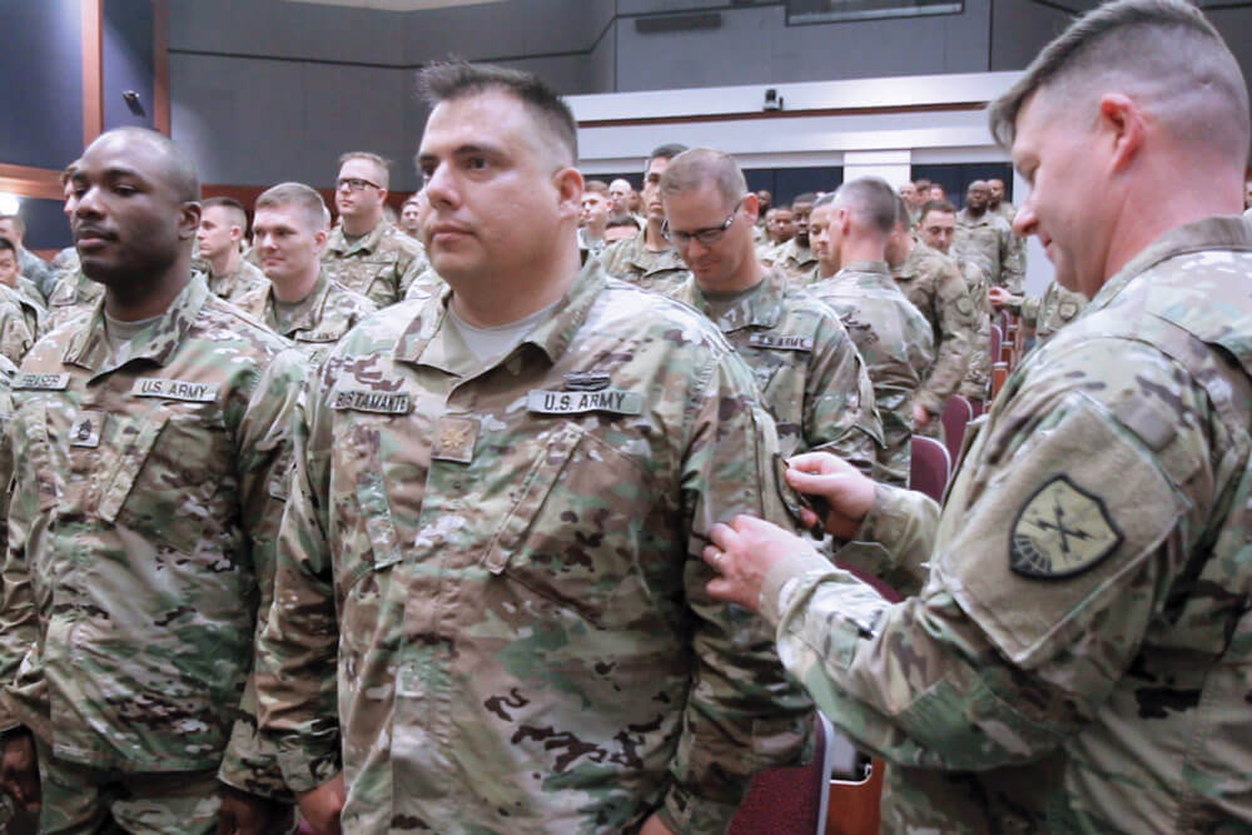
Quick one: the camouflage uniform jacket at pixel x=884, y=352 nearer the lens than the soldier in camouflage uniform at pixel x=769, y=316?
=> Nope
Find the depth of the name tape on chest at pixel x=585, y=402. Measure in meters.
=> ~1.86 m
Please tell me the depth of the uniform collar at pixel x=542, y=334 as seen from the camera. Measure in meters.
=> ~1.89 m
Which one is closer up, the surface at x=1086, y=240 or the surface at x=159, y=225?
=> The surface at x=1086, y=240
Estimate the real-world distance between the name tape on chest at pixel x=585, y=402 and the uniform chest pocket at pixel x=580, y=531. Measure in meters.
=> ~0.14 m
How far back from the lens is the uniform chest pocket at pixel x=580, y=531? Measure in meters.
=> ~1.84 m
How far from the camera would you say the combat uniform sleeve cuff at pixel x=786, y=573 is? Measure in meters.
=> ~1.68 m
